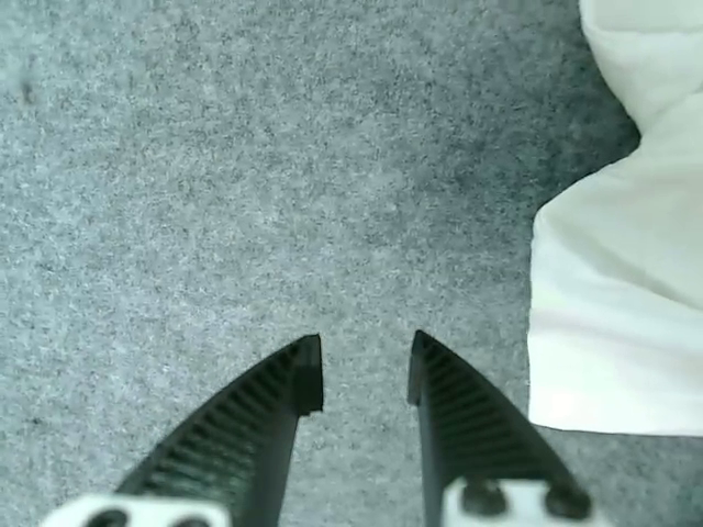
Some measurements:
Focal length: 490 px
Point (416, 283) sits 202 millimeters from the camera.
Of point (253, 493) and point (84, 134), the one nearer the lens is point (253, 493).
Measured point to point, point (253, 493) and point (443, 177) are 142 millimeters apart.
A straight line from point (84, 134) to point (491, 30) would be 172 millimeters long.
